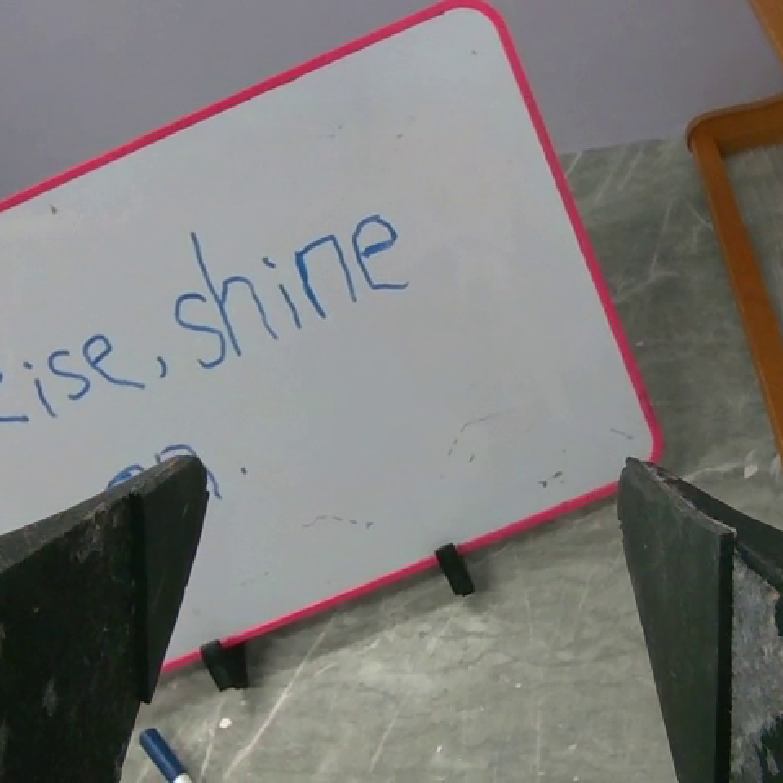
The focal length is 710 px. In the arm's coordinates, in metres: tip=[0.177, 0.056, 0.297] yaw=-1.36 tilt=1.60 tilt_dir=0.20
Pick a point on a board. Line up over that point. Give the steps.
Board: at (289, 297)
Where the gripper would land: below the image
Offset right in the image ≈ -0.121 m
Offset up in the image ≈ 0.227 m
Image right, in the arm's axes = (cos(yaw), sin(yaw)) = (cos(-1.36), sin(-1.36)) = (0.209, -0.978)
Image up, in the arm's axes = (-sin(yaw), cos(yaw)) = (0.978, 0.209)
Move = offset right * image right + offset up * image up = -0.121 * (0.209, -0.978) + 0.227 * (0.978, 0.209) = (0.197, 0.166) m
Target = tip + move = (0.177, 0.056) + (0.197, 0.166) = (0.374, 0.222) m
Length of the move = sqrt(0.197^2 + 0.166^2) = 0.258 m
Lined up to begin with (within 0.02 m)? 0.258 >= 0.02, so no
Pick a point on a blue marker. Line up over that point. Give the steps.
Blue marker: at (159, 751)
Where the gripper would land: below the image
Offset right in the image ≈ -0.263 m
Offset up in the image ≈ 0.037 m
Image right, in the arm's axes = (cos(yaw), sin(yaw)) = (cos(-1.36), sin(-1.36)) = (0.209, -0.978)
Image up, in the arm's axes = (-sin(yaw), cos(yaw)) = (0.978, 0.209)
Move = offset right * image right + offset up * image up = -0.263 * (0.209, -0.978) + 0.037 * (0.978, 0.209) = (-0.019, 0.265) m
Target = tip + move = (0.177, 0.056) + (-0.019, 0.265) = (0.158, 0.321) m
Length of the move = sqrt((-0.019)^2 + 0.265^2) = 0.266 m
Lined up to begin with (within 0.02 m)? 0.266 >= 0.02, so no
